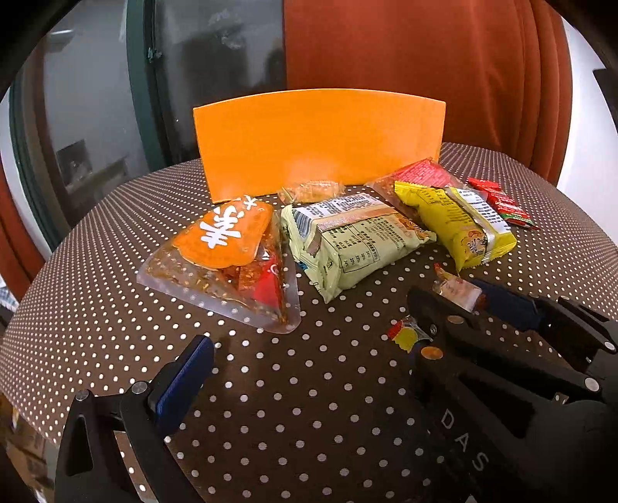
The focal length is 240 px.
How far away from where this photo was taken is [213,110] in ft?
0.573

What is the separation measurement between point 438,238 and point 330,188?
0.378 feet

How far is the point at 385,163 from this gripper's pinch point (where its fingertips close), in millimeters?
203

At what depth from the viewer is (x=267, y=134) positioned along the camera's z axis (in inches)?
7.95

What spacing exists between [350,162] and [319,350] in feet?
0.658

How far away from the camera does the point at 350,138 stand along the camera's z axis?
0.215 m

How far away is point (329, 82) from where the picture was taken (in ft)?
1.287

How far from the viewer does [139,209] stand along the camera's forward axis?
9.69 inches

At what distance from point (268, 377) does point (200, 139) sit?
22.0 centimetres

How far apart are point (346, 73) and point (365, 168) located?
0.335 metres

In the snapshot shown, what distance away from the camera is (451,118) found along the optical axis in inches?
17.63

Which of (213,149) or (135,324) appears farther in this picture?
(213,149)

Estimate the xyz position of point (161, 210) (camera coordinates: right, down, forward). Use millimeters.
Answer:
(-177, -68, 234)

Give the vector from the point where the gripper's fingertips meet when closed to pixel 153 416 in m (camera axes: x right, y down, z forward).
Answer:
(-0.051, 0.013, -0.078)

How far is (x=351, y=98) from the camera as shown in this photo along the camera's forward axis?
0.184 meters

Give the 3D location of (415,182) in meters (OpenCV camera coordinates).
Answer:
(0.108, -0.089, 0.219)

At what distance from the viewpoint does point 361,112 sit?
196 millimetres

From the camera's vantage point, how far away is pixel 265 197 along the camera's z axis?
0.242 meters

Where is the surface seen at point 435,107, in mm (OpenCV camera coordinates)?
(137, -178, 193)

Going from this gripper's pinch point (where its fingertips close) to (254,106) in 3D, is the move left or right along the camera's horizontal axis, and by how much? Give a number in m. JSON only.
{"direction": "left", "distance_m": 0.053}

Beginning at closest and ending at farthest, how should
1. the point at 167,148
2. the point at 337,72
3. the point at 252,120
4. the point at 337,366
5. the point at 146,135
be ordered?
the point at 337,366
the point at 252,120
the point at 337,72
the point at 146,135
the point at 167,148

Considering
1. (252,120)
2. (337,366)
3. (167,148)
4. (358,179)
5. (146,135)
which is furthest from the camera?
(167,148)

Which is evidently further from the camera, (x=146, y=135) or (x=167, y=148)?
(x=167, y=148)

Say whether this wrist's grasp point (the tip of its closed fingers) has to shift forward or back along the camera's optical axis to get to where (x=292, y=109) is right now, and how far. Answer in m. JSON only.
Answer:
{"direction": "forward", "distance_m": 0.057}

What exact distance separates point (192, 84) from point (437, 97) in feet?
2.211

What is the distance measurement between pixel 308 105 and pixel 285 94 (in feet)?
0.081

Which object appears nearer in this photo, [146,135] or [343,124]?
[343,124]
